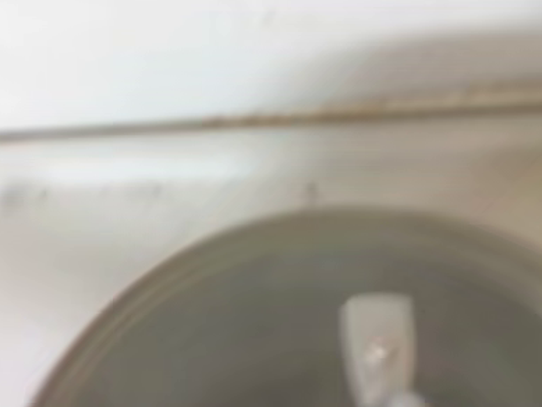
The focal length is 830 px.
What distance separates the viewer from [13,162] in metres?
0.32

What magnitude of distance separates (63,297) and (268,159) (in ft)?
0.31

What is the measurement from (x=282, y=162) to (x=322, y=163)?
0.02 metres

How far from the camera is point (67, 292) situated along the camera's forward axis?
30.8 centimetres

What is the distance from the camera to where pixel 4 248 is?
0.31m

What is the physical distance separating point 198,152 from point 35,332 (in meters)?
0.09

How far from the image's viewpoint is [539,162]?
0.33 metres

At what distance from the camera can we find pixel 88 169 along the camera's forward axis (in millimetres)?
321

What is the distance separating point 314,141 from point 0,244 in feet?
0.42

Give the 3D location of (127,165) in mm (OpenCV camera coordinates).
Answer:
(-56, -15, 322)

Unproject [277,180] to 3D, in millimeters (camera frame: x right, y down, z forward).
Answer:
(3, -9, 325)

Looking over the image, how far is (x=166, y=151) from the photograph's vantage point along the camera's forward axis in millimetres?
324

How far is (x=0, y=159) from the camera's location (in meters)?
0.32

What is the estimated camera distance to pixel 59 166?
0.32m

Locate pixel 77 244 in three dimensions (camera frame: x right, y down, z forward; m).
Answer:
(-0.074, 0.016, 0.313)

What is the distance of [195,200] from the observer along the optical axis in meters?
0.32

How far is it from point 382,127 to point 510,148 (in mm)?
49
